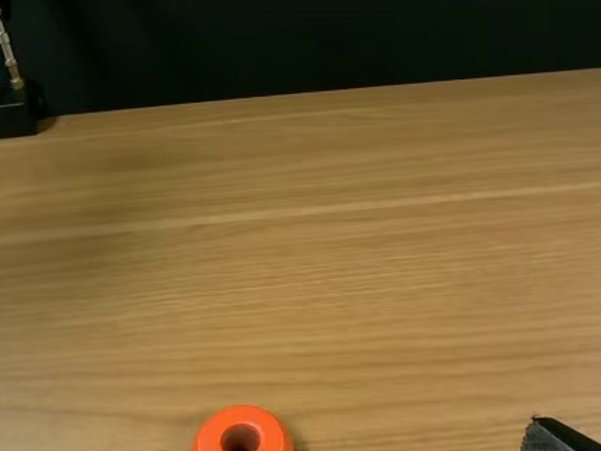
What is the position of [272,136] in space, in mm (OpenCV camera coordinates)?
(-27, -83, 527)

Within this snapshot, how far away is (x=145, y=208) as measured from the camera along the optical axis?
1.405 feet

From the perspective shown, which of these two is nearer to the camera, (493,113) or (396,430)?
(396,430)

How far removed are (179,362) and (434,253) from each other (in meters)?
0.18

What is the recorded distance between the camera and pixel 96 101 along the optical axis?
0.71 m

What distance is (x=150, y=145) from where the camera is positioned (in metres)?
0.52

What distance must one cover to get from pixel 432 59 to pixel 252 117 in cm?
26.4

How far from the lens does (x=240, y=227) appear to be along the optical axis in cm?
40.4

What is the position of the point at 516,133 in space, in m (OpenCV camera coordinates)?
(0.188, -0.080, 0.513)

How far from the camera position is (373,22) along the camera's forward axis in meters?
0.67

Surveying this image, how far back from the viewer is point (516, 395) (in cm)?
27.9

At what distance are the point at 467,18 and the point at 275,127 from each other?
0.964ft

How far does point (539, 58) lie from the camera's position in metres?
0.70

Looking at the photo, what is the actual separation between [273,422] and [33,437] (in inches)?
4.75

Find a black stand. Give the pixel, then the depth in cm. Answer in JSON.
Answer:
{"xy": [13, 112], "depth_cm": 53.8}

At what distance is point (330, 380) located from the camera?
0.29m

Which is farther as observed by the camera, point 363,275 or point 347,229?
point 347,229
